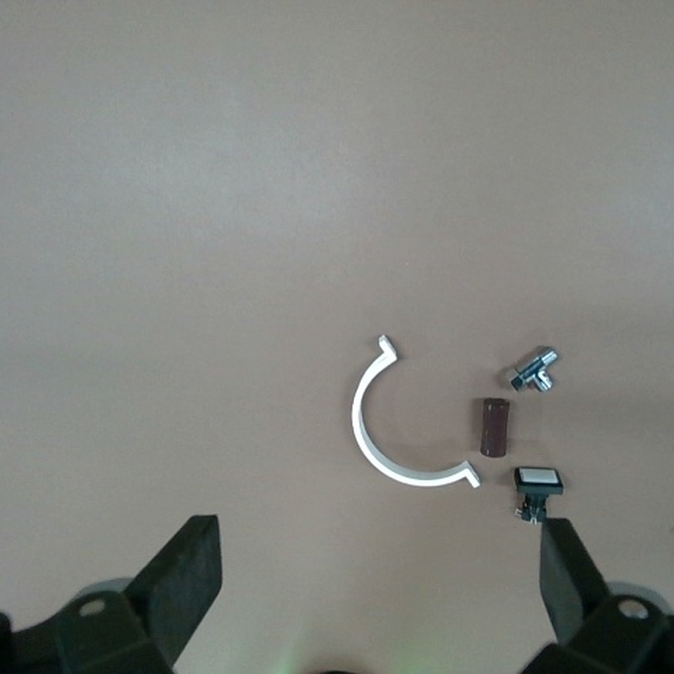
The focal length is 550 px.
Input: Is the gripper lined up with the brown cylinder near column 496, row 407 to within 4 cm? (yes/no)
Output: No.
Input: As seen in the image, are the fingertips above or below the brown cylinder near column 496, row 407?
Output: Below.
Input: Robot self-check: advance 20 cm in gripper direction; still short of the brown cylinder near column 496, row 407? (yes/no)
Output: Yes.
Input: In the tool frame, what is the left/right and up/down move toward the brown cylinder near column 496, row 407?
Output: Right by 9.8 cm; down by 4.5 cm.
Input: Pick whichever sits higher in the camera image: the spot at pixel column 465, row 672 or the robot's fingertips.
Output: The robot's fingertips.
